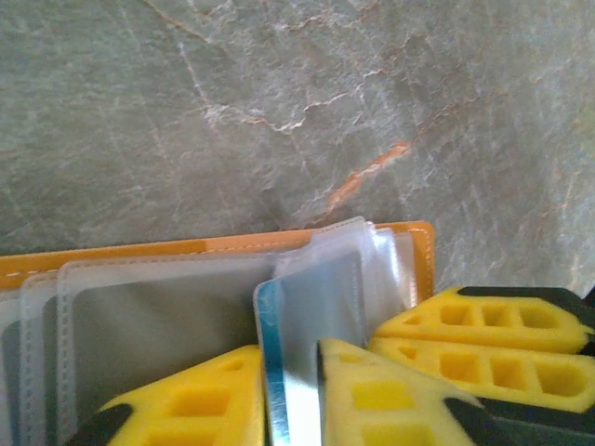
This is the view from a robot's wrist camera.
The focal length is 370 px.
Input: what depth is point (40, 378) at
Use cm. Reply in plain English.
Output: From the viewpoint of this photo, point (40, 378) is 8 cm away.
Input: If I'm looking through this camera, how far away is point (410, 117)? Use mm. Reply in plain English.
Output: Point (410, 117) sits 156 mm from the camera.
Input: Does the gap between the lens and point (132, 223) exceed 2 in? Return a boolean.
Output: True
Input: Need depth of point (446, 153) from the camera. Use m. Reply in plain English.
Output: The range from the camera to point (446, 153) is 0.17 m.
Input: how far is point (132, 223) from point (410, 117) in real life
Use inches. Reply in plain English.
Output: Going straight from point (410, 117) to point (132, 223) covers 5 in.
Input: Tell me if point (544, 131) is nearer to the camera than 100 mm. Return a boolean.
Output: False
